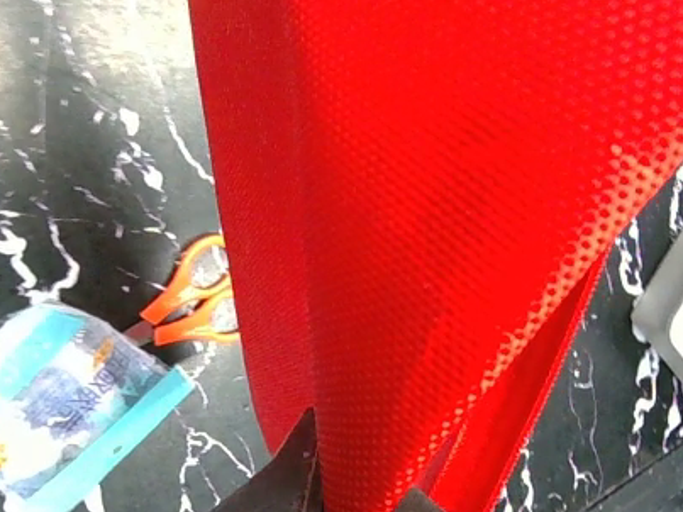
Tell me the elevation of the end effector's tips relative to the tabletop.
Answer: The drop is 13.9 centimeters.
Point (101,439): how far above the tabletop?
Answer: It's 1.5 centimeters up.
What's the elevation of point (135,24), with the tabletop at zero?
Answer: Its height is 0.0 centimeters.
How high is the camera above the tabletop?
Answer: It's 25.8 centimeters up.
